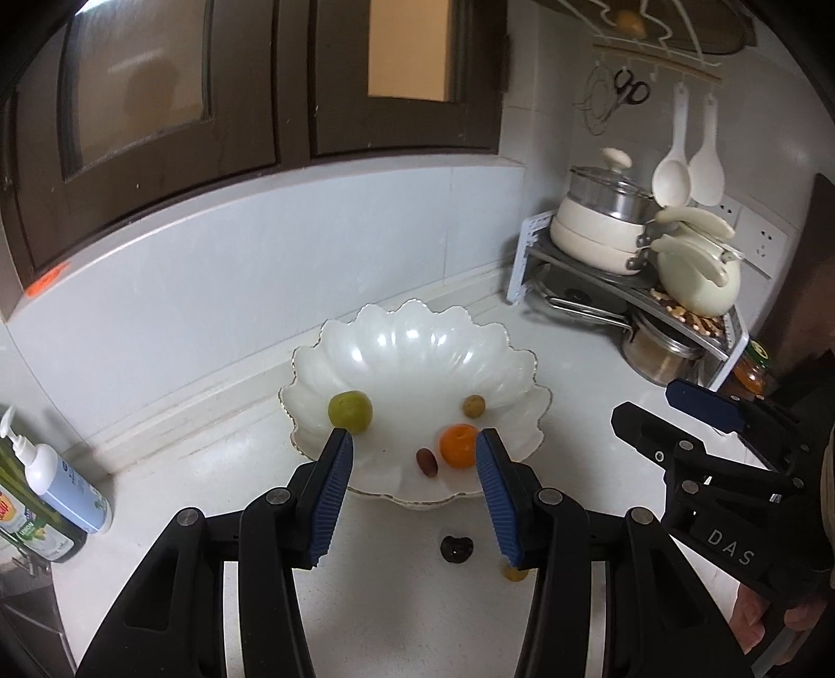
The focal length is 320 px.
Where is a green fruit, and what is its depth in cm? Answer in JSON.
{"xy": [349, 410], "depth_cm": 32.5}
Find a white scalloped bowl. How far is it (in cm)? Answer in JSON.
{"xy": [417, 339], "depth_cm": 43.9}
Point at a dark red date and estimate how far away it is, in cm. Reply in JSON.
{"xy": [426, 462], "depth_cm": 31.2}
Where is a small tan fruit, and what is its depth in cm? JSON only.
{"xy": [474, 406], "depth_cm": 36.1}
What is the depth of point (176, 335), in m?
0.280
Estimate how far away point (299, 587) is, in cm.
22.2
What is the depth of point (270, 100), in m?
0.252
